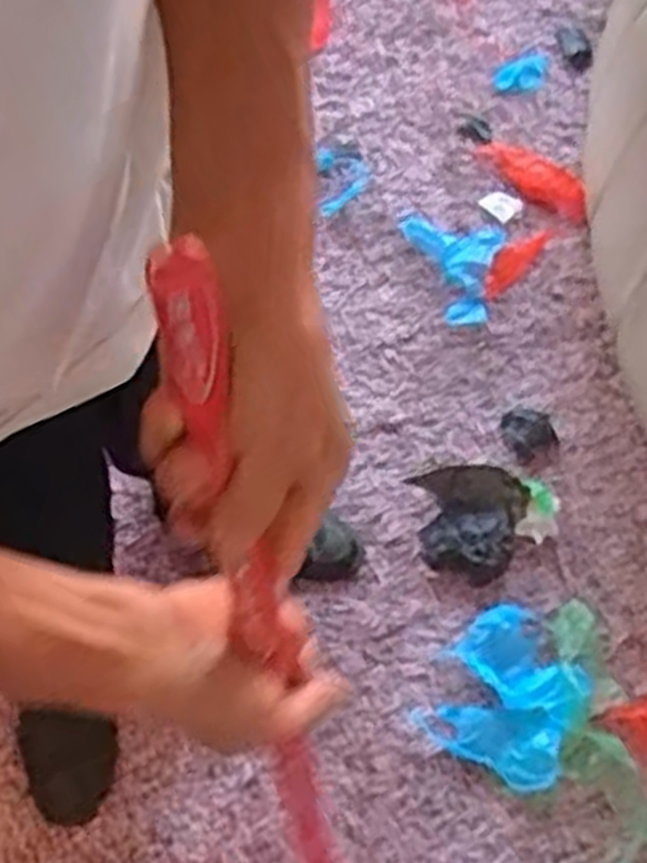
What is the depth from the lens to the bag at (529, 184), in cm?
156.2
